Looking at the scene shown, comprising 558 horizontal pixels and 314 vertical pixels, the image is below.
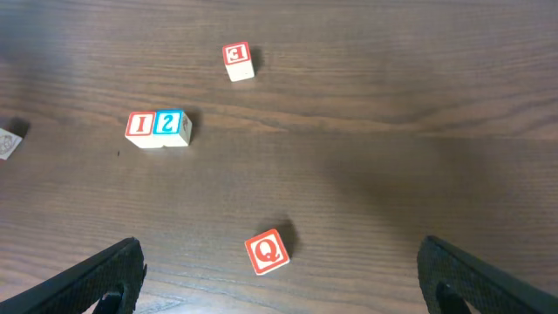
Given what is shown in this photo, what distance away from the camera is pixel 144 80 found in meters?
0.362

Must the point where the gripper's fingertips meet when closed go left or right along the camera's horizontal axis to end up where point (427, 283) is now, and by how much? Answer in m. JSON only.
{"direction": "right", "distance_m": 0.047}

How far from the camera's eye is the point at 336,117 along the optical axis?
0.317 meters

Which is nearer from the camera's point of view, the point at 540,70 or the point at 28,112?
the point at 540,70

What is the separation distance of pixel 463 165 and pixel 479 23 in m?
0.198

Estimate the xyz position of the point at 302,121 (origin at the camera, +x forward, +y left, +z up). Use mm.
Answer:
(319, -29, 38)

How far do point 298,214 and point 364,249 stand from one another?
6.9 cm

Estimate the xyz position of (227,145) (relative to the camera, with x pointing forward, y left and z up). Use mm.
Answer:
(316, 55, 12)

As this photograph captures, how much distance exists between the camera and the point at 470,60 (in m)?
0.329

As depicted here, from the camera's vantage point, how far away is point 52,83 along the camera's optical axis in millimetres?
375

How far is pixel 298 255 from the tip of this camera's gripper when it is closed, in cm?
18.2

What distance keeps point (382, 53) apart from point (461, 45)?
95 mm

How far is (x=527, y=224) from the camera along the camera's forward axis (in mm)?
257

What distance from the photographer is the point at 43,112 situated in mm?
357

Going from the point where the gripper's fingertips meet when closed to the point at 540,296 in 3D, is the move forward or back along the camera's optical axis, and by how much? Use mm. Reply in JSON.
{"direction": "back", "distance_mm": 39}

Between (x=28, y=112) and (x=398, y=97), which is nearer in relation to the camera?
(x=398, y=97)

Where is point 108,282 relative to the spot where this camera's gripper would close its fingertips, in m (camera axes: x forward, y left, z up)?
(-0.015, 0.047, -0.001)

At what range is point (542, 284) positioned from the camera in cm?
23.9

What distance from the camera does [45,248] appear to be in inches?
11.45

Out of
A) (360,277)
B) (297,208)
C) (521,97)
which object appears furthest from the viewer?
(521,97)

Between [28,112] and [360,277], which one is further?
[28,112]

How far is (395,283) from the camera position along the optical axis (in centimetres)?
25.0

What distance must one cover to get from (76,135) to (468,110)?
17.89 inches

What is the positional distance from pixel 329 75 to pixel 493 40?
0.203 m

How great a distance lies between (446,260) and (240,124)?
0.890ft

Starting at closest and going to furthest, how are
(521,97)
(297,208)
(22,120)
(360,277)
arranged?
1. (360,277)
2. (297,208)
3. (521,97)
4. (22,120)

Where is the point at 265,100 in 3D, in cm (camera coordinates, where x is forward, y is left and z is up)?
(33.4, 1.3, 6.5)
